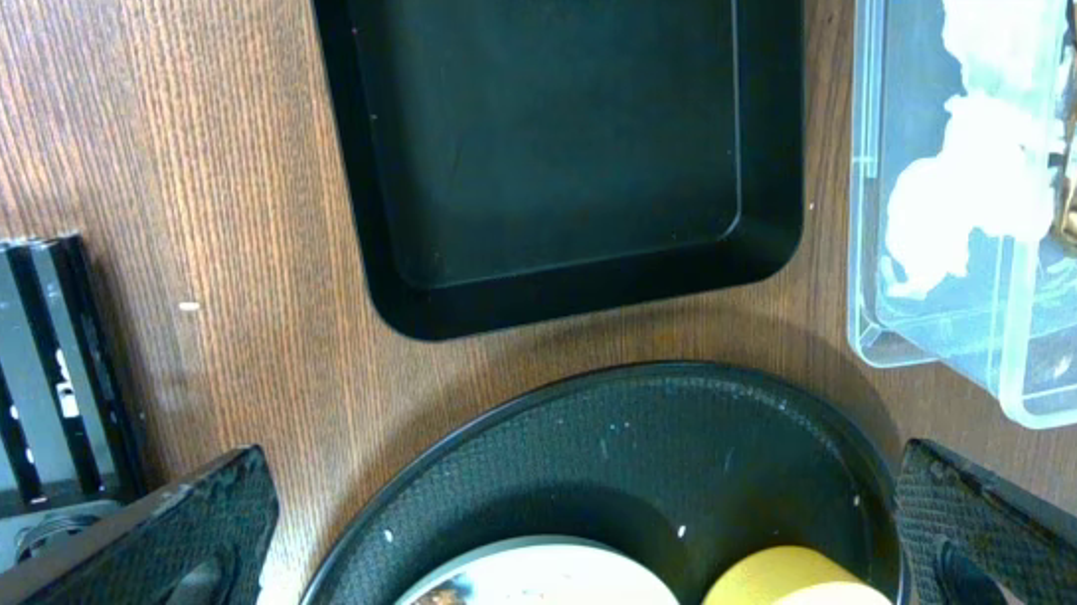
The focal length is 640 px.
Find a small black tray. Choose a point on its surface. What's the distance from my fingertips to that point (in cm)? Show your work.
Where the fingertips would meet: pixel (585, 478), depth ≈ 9.5 cm
Small black tray: pixel (560, 30), depth ≈ 27.9 cm
Forward = object depth − fingertip depth = 27.9 − 9.5 = 18.4 cm
Right of the fingertips ≈ -1.3 cm
Down from the fingertips ≈ -13.0 cm
Straight-line distance = √(forward² + right² + down²) = √(18.4² + (-1.3)² + (-13.0)²) = 22.6 cm
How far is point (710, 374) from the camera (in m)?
0.335
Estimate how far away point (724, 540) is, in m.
0.372
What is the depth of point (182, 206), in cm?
25.8
